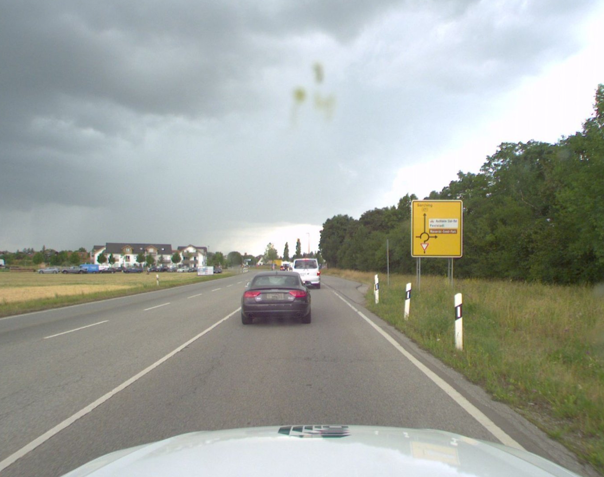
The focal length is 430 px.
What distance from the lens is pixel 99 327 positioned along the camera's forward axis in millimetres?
11175

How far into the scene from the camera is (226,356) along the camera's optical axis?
727 centimetres

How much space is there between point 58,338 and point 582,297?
15666 mm

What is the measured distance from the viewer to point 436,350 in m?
7.50

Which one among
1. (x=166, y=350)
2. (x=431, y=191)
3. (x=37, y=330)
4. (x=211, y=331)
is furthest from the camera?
(x=431, y=191)

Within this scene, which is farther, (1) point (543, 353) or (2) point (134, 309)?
(2) point (134, 309)

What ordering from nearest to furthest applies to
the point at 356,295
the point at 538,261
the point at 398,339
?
the point at 398,339
the point at 356,295
the point at 538,261

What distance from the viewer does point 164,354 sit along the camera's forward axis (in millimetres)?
7472

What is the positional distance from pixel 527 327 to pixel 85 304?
17.1 metres

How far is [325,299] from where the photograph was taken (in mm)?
19203

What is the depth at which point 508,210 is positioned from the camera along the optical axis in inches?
1004

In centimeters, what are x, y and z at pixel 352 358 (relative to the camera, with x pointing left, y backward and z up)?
(-85, -705, -198)

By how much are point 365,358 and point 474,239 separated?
2684cm

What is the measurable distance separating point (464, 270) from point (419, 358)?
27.1 metres

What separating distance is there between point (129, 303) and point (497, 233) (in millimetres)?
23644

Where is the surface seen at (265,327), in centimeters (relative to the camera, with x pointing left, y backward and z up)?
(90, -1064, -220)

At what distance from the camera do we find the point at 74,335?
999 cm

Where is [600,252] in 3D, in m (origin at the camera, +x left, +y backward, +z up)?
(-11.44, -16.29, -0.57)

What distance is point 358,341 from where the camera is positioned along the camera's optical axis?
28.1 feet

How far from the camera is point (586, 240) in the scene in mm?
17358

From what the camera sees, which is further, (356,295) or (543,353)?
(356,295)

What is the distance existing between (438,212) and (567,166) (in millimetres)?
5975
